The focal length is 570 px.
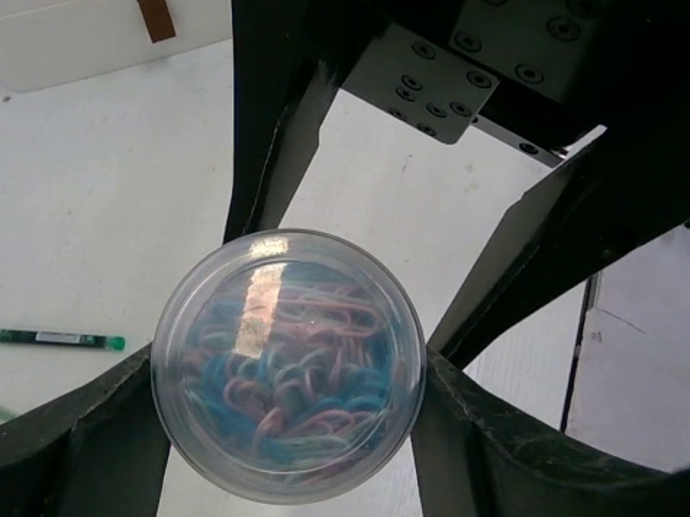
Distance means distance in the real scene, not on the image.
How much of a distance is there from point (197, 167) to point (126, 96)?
90 millimetres

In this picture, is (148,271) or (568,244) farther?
(148,271)

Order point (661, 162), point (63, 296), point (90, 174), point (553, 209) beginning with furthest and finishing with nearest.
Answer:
1. point (90, 174)
2. point (63, 296)
3. point (553, 209)
4. point (661, 162)

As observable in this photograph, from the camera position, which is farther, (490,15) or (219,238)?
(219,238)

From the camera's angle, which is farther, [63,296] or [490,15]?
[63,296]

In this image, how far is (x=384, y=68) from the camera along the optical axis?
0.160m

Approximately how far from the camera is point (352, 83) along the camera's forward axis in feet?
0.576

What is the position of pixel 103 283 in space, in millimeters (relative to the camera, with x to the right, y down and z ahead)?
(-175, 18, 404)

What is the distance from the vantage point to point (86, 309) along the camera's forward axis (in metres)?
0.395

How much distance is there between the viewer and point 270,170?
0.137m

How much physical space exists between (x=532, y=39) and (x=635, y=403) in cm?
36.3

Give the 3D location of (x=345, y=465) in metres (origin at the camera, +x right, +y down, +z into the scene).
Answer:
(0.000, 0.045, 0.120)

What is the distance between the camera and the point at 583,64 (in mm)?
120

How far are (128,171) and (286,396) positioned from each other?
36.4cm

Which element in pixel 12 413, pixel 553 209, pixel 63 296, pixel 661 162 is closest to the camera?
pixel 661 162

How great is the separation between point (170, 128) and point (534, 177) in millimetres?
294

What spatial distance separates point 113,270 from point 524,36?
35.7 centimetres

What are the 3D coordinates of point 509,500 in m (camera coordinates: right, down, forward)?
(0.021, 0.031, 0.072)

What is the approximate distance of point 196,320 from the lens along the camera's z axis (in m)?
0.126

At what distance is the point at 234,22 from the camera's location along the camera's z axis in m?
0.119

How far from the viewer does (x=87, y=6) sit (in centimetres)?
40.8

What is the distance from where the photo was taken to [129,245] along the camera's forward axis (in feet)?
1.365

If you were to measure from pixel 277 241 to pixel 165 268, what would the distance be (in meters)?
0.304
